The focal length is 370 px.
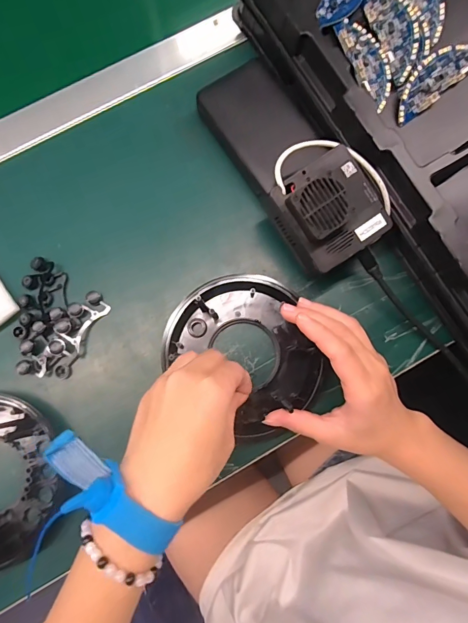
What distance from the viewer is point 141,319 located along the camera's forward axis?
1.077ft

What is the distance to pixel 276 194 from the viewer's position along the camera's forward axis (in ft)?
0.918

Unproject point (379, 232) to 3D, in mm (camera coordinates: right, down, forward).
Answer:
(113, -62, 291)

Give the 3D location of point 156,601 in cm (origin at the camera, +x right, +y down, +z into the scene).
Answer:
(-10.7, 39.9, 51.6)

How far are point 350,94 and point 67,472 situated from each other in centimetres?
32.7

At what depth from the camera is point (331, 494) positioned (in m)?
0.422

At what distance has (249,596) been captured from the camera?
15.50 inches

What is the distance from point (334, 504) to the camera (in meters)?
0.417

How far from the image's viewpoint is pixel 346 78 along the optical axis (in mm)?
295

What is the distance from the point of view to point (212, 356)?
269mm

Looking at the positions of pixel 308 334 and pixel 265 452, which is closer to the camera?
pixel 308 334

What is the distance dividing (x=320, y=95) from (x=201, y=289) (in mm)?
193

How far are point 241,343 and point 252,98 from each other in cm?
21.6

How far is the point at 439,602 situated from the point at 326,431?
145 mm

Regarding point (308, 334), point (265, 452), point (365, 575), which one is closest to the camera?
point (308, 334)

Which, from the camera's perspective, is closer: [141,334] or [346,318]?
[346,318]

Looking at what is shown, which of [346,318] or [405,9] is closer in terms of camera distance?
[346,318]

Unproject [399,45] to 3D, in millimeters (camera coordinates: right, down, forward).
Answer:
(140, -226, 318)

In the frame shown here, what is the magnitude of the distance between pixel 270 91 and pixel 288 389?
0.852 ft

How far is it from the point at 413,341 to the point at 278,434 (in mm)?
142

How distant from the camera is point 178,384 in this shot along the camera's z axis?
23.3 cm

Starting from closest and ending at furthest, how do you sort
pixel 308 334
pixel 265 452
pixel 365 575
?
pixel 308 334 < pixel 265 452 < pixel 365 575

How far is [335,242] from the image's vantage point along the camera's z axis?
28.7 centimetres
